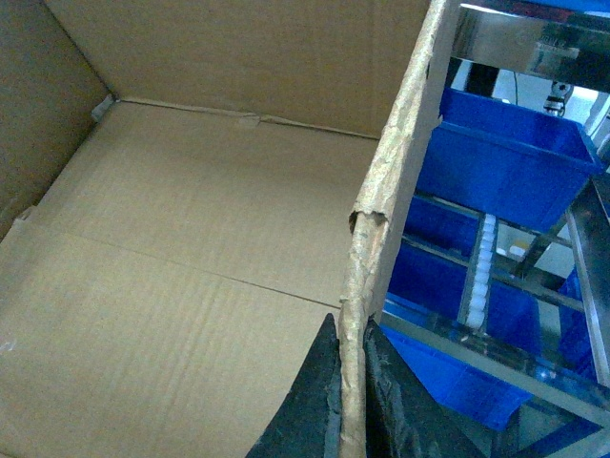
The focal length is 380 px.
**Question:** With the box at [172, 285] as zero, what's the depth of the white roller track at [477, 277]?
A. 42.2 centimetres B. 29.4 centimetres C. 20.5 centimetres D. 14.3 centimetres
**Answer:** A. 42.2 centimetres

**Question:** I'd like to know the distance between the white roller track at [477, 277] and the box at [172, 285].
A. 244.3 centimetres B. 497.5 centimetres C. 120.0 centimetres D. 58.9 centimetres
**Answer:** D. 58.9 centimetres

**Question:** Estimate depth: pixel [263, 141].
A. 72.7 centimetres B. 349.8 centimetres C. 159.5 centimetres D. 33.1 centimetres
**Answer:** D. 33.1 centimetres

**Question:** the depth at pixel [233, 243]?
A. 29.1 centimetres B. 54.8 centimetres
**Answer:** A. 29.1 centimetres

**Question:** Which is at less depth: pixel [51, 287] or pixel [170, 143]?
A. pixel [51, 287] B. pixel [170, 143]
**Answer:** A. pixel [51, 287]

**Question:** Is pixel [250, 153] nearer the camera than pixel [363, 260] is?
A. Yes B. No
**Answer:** B. No

